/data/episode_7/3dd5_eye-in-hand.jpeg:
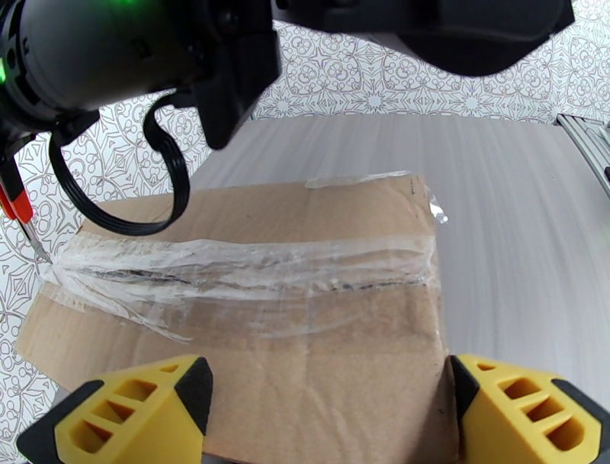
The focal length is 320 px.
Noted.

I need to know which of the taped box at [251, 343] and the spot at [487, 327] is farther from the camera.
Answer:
The spot at [487, 327].
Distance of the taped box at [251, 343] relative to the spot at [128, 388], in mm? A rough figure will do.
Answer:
51 mm.
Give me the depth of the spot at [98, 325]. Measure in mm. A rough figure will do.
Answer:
117 mm.
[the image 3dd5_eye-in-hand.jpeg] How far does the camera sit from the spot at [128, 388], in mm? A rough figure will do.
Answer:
65 mm.
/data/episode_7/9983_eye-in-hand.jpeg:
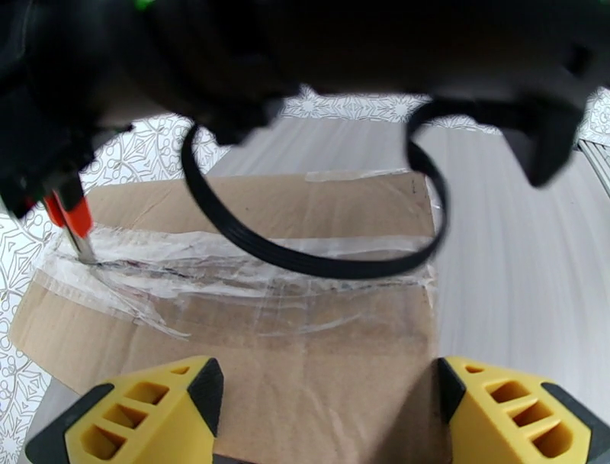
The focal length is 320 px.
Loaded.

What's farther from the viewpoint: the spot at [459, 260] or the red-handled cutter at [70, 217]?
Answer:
The spot at [459, 260].
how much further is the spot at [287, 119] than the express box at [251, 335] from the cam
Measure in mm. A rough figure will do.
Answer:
543 mm.
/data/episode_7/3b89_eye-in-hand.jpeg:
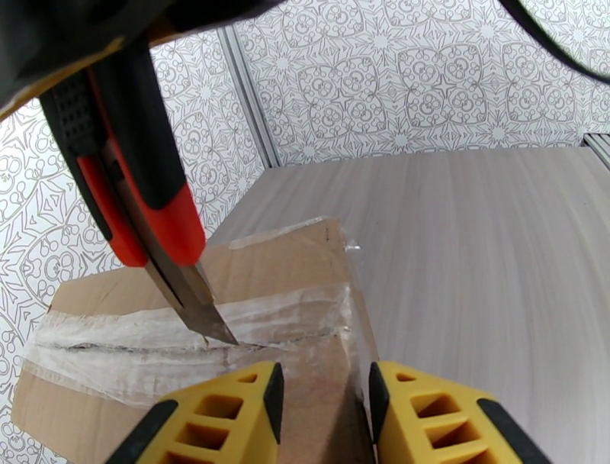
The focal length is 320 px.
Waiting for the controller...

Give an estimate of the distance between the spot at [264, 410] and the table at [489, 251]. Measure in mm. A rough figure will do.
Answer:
342 mm.
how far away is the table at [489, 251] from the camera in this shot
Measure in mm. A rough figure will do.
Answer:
337 mm.
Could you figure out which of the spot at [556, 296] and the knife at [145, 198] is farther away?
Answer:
The spot at [556, 296].
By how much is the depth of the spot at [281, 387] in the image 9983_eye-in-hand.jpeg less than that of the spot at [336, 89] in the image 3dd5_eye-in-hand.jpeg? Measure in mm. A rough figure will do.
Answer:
546 mm.
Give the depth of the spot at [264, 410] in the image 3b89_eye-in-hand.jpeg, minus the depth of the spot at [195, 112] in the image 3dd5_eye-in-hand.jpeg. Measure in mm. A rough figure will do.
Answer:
-501 mm.
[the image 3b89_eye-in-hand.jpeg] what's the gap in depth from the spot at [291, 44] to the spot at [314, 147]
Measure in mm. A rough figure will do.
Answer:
128 mm.
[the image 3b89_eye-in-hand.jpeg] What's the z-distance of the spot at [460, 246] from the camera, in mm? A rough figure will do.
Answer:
357 mm.
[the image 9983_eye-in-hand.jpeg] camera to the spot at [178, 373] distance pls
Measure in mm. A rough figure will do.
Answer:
74 mm.
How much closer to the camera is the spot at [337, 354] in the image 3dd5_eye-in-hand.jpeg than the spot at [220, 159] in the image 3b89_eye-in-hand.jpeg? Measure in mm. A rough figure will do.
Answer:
500 mm.
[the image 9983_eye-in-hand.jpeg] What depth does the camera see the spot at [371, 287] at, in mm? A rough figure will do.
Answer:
124 mm.
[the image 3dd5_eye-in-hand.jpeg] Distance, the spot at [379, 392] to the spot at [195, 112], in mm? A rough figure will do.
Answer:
606 mm.
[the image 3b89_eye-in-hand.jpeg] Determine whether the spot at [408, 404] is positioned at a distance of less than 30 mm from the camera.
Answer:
No.
